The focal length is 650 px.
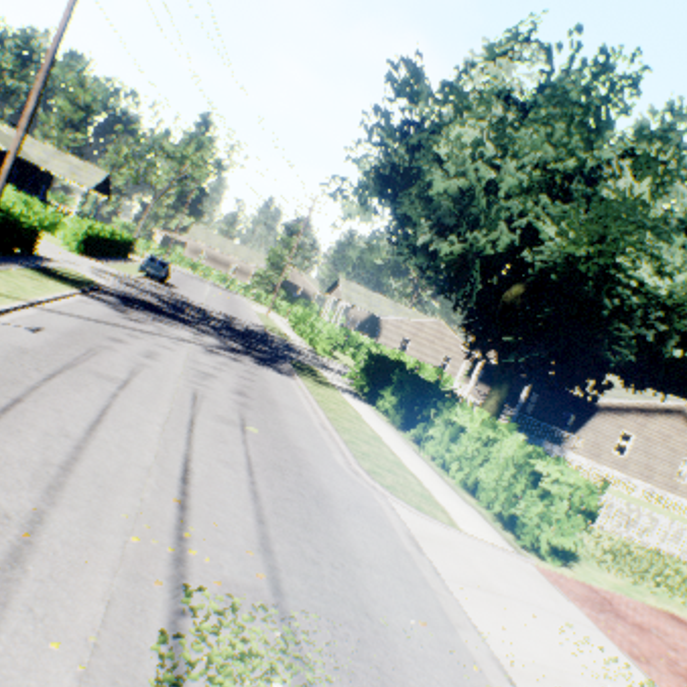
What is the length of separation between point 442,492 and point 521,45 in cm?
1315

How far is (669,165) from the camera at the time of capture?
64.1 feet

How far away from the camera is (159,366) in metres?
17.7

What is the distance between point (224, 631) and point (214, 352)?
62.3ft

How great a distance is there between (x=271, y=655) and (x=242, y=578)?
146cm

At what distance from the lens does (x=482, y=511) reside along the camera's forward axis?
16.6 metres

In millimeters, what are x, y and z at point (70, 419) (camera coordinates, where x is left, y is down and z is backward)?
(4291, 1238, -10514)

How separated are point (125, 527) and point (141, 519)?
0.39m

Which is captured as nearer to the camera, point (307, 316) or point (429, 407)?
point (429, 407)

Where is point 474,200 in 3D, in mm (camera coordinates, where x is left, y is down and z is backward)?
(-3536, -3768, -17328)

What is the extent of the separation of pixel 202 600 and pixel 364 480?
27.2 ft

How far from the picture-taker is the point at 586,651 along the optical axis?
31.0ft

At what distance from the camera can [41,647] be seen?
16.5 feet

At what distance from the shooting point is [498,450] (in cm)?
1687

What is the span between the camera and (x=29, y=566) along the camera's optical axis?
6.05 m

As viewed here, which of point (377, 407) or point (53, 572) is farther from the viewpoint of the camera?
point (377, 407)

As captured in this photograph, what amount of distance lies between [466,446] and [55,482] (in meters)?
12.9

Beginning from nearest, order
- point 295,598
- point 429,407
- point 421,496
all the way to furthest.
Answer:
point 295,598, point 421,496, point 429,407

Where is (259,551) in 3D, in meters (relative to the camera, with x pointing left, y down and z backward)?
(1.07, 2.72, -8.38)

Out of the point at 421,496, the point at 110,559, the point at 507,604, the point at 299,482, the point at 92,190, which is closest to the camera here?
the point at 110,559

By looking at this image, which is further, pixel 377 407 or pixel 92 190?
pixel 92 190

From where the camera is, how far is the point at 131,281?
3919cm

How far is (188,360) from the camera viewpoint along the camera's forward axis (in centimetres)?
2055
